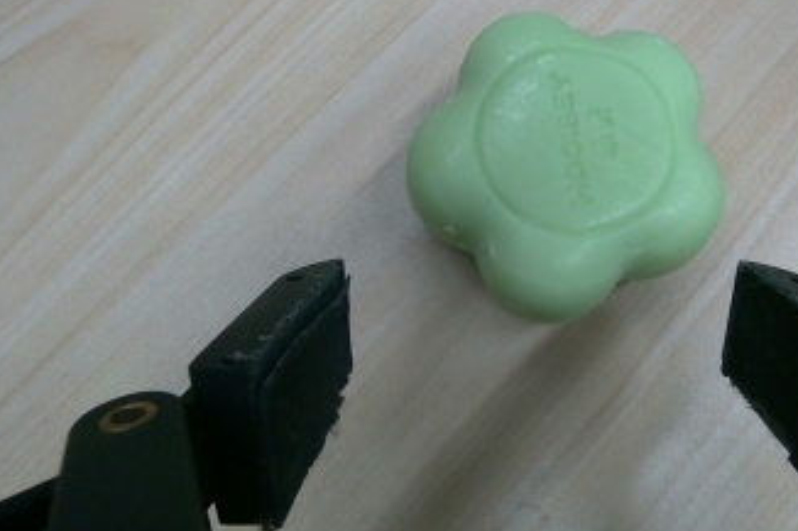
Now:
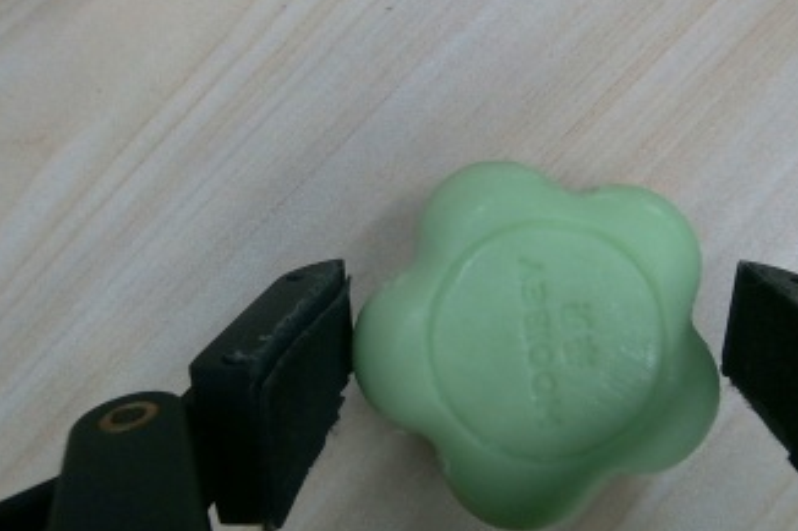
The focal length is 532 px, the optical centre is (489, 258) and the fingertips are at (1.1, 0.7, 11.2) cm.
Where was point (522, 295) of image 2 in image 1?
[553, 102]
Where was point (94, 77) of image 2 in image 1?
out of view
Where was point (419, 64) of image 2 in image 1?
out of view
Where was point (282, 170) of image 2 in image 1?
[335, 66]
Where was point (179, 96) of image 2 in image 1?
[250, 8]
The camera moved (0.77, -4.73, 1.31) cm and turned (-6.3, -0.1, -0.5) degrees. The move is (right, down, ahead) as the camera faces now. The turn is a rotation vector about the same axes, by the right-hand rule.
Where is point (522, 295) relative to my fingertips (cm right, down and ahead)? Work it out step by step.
In image 1: (553, 102)
Lens distortion: small
Corrected for the turn = (553, 102) rotated by (6.3, 0.1, 0.5) degrees = (558, 37)
Parallax in y = 37 − 295 = -258 px
Pixels from centre = 37 − 258 = -221 px
Depth = (focal length × move down − pixels from centre × move ahead) ÷ parallax = (532 × (-4.73) − (-221) × 1.31) ÷ (-258) = (-2516.36 − (-289.51)) ÷ (-258) = -2226.85 ÷ (-258) = 8.6 cm
Right of the camera = (x − centre x) × depth ÷ focal length = (522 − 489) × 8.6 ÷ 532 = 0.5 cm
Down from the camera = (y − centre y) × depth ÷ focal length = (295 − 258) × 8.6 ÷ 532 = 0.6 cm
Offset = (right, down, depth) − fingertips = (0.5, 0.6, 8.6) − (1.1, 0.7, 11.2) = (-0.6, -0.1, -2.6) cm
Between the fingers? yes
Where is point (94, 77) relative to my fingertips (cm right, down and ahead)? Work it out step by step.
In image 1: out of view, so can't triangulate
Depth by eye ≈ 12.4 cm
Right of the camera = (x − centre x) × depth ÷ focal length = (94 − 489) × 12.4 ÷ 532 = -9.2 cm
Down from the camera = (y − centre y) × depth ÷ focal length = (77 − 258) × 12.4 ÷ 532 = -4.2 cm
Offset = (right, down, depth) − fingertips = (-9.2, -4.2, 12.4) − (1.1, 0.7, 11.2) = (-10.3, -4.9, 1.2) cm
Between the fingers? no
